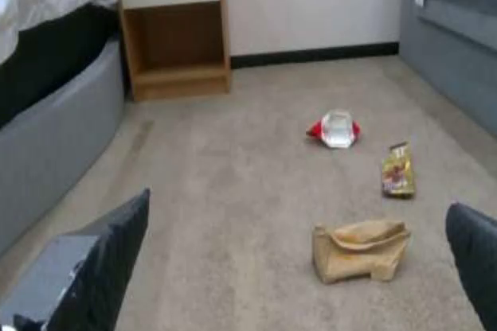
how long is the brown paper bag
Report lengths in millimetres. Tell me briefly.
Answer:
It comes to about 172 mm.
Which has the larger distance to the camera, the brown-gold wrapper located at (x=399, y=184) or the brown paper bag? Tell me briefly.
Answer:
The brown-gold wrapper, by depth.
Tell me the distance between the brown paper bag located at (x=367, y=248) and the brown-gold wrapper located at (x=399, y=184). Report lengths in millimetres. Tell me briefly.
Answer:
Roughly 271 mm in a straight line.
